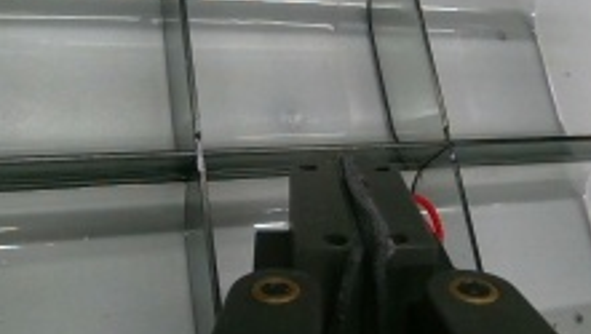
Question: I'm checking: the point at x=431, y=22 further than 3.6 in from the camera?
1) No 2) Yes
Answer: 2)

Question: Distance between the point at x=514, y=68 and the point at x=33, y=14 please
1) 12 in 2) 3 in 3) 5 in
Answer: 3)

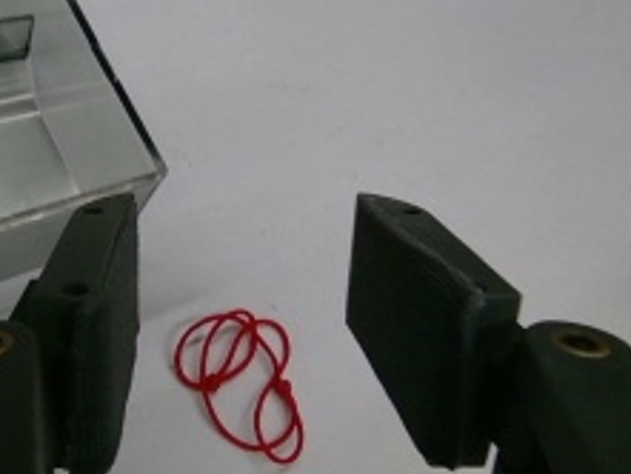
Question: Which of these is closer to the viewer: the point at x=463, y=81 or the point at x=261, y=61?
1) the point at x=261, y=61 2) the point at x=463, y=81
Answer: 1)

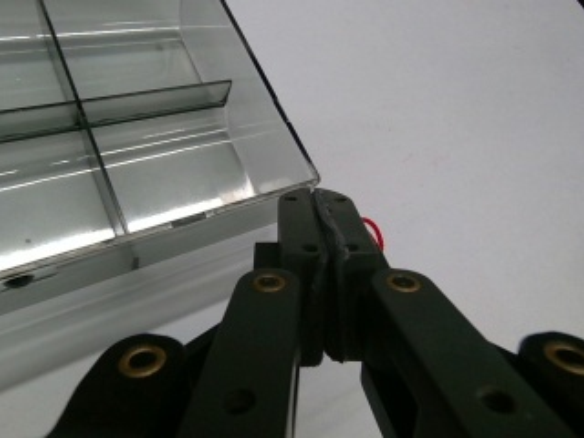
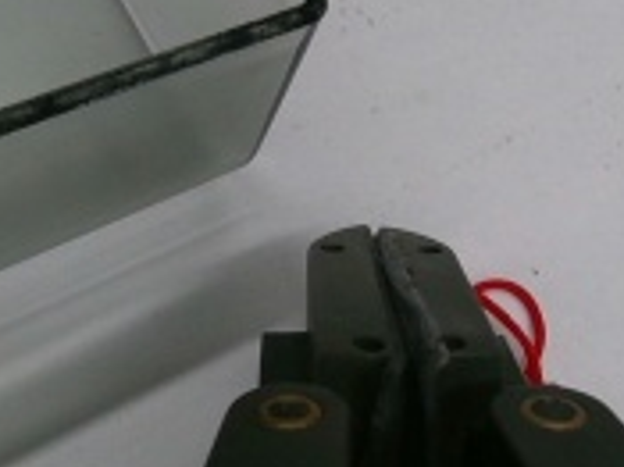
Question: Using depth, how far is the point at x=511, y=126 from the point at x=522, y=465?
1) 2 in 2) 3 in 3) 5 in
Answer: 2)

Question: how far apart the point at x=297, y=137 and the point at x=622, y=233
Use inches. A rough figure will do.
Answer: 2 in.

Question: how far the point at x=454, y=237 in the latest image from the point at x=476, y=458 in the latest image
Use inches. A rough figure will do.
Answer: 2 in.

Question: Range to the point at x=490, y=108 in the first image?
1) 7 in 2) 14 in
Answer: 1)

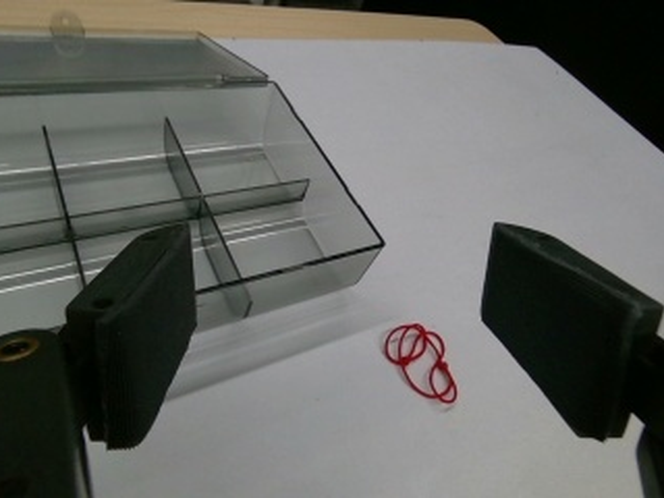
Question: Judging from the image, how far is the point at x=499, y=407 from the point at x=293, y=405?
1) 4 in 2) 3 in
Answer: 1)

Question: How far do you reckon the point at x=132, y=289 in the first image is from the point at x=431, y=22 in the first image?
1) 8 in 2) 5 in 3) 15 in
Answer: 2)

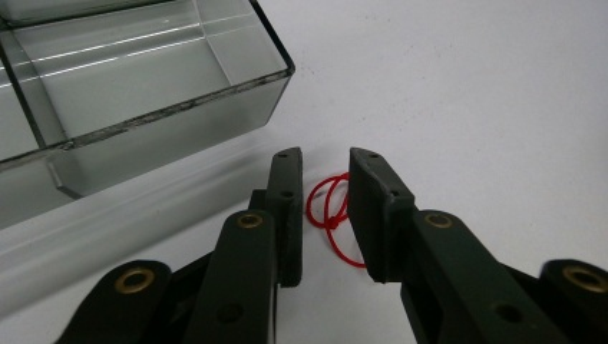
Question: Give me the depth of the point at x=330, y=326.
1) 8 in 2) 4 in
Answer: 2)

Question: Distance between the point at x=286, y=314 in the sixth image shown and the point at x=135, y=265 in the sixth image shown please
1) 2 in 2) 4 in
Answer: 1)

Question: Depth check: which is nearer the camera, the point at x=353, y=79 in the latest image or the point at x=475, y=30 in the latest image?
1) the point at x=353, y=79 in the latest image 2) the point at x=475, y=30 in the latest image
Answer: 1)

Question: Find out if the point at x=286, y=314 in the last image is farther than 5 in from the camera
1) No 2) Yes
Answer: 1)

